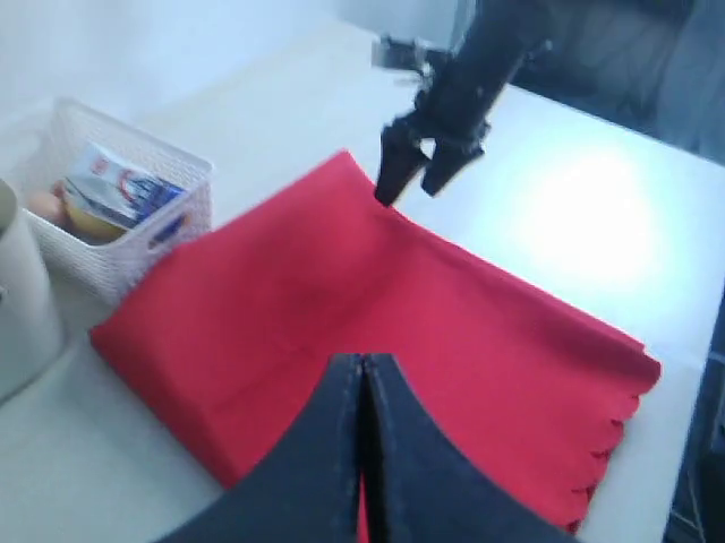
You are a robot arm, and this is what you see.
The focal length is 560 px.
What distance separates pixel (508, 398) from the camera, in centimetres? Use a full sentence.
Along the camera's viewing axis, pixel (508, 398) is 47.6 centimetres out.
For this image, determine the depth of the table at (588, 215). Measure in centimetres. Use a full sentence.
From the viewpoint of this photo, the table at (588, 215) is 67.6 centimetres away.
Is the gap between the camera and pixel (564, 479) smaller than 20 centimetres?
No.
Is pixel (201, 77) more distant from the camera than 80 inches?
No.
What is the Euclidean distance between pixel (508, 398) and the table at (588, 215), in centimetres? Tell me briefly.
Straight-line distance, pixel (508, 398) to the table at (588, 215): 30.0 centimetres.
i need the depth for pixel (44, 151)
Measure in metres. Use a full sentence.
Relative to the camera, pixel (44, 151) sits at a depth of 0.599 metres.
